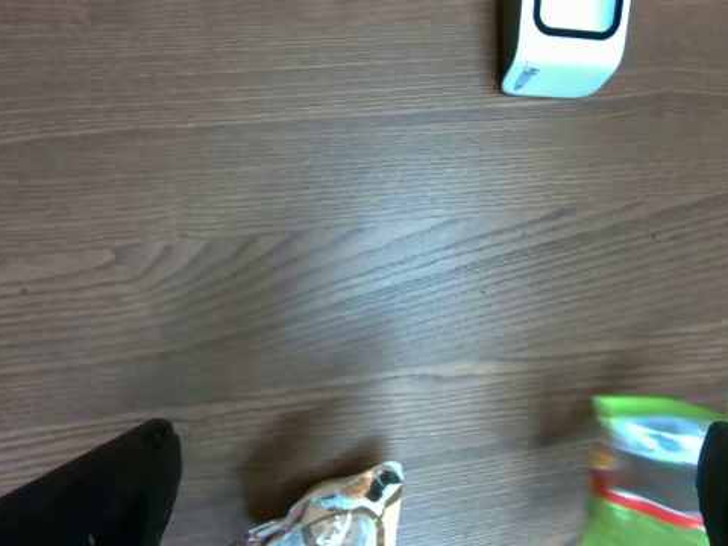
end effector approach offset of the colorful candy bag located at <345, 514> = 162mm
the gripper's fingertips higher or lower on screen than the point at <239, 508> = Higher
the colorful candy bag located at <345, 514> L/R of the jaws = Left
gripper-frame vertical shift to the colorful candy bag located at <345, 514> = Down by 228mm
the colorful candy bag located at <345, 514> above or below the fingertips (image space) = Below
